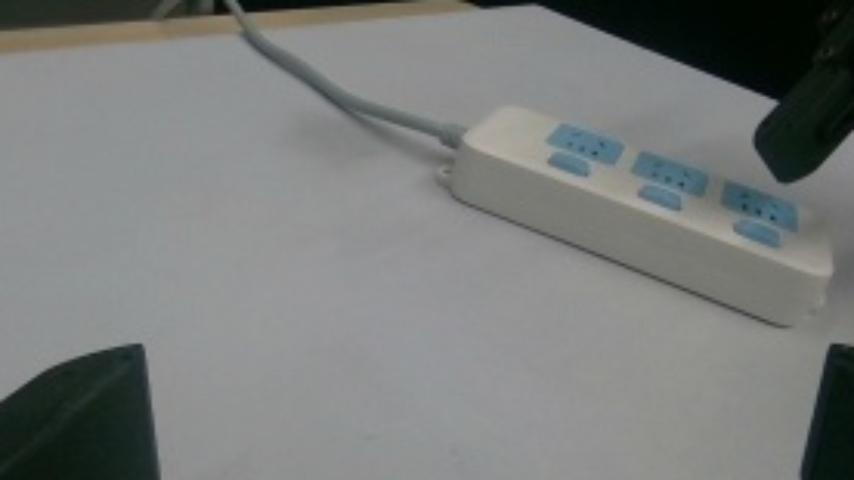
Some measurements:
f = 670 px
The physical length of the power strip at pixel (697, 230) comes to roughly 0.16 meters.
Seen from the camera, the power strip at pixel (697, 230) lies at a depth of 0.28 meters.
